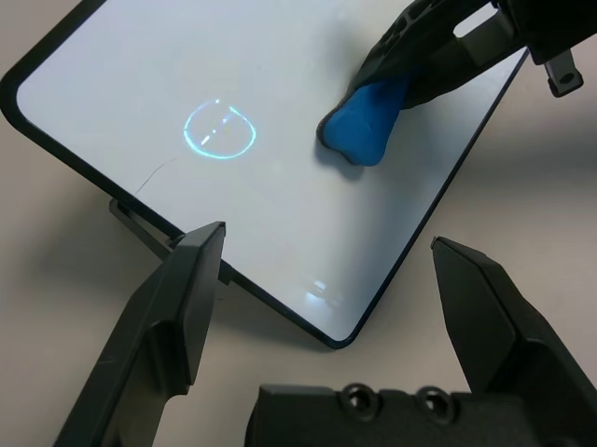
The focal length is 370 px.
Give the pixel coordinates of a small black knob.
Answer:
(140, 223)

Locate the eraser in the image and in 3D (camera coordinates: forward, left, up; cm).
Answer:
(363, 127), at (21.4, -3.8, 5.8)

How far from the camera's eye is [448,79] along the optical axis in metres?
0.199

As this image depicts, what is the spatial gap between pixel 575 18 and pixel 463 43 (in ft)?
0.154

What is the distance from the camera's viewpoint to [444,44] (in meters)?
0.183

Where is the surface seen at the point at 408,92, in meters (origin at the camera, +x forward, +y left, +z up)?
(0.220, -0.066, 0.080)

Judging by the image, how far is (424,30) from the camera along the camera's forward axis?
0.178 metres

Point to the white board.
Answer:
(233, 111)

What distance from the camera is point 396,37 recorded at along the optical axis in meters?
0.192

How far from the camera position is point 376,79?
0.211m

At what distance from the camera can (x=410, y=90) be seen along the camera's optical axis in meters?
0.218

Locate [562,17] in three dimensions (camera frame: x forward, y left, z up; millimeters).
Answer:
(163, -118, 94)

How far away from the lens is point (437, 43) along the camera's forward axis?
0.595 feet

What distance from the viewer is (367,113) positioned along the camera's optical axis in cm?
21.4
